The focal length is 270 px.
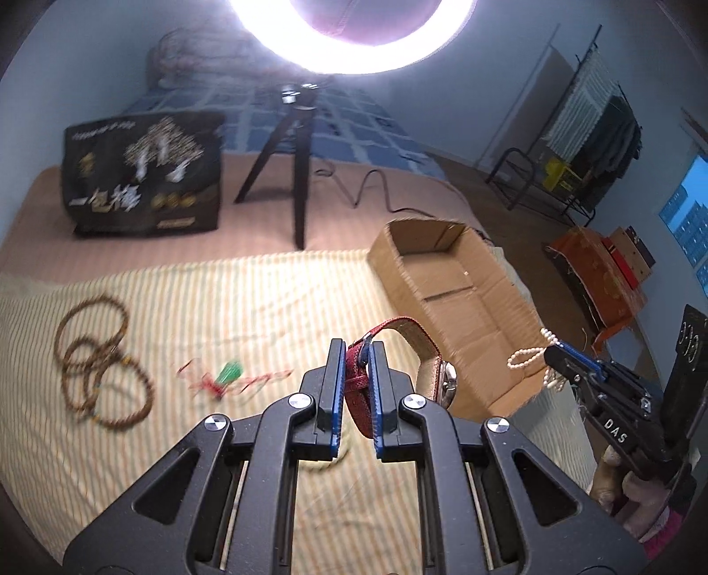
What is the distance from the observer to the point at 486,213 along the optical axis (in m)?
1.430

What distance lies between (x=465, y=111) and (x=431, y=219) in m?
1.733

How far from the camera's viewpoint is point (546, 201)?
2.187 m

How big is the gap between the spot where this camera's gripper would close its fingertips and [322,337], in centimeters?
15.1

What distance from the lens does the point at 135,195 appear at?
9.21 inches

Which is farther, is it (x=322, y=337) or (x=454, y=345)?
(x=454, y=345)

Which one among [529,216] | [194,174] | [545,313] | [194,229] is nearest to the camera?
[194,174]

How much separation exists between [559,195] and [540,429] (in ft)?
7.307

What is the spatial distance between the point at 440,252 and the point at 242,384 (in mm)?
351

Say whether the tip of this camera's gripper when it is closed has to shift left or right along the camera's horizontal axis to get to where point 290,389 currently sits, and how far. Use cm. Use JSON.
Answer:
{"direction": "left", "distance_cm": 5.9}

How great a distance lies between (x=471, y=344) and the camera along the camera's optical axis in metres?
0.327

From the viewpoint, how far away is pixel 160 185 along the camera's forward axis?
24.5cm

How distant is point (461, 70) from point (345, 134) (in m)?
1.318

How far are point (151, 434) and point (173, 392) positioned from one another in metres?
0.047

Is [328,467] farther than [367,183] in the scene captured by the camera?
No

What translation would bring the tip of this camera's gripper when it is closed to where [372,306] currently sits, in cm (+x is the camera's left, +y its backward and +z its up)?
(-2.1, -19.1, 0.3)

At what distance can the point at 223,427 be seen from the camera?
0.211 feet

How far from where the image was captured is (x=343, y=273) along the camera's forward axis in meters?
0.340

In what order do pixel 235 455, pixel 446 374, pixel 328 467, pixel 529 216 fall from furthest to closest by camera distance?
1. pixel 529 216
2. pixel 328 467
3. pixel 446 374
4. pixel 235 455

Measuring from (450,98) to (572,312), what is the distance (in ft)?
5.023

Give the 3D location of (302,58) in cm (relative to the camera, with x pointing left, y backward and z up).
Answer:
(5.1, -19.8, 21.6)

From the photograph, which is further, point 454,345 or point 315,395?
point 454,345

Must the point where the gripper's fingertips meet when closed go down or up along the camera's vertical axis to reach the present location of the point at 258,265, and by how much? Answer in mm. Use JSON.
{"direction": "up", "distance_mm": 51}

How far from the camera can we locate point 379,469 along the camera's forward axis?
0.676ft

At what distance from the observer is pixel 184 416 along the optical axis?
0.180m

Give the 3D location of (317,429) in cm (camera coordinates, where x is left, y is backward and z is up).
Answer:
(1.1, -7.2, -4.4)

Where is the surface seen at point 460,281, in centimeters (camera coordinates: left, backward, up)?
(-16.3, -39.7, -0.3)
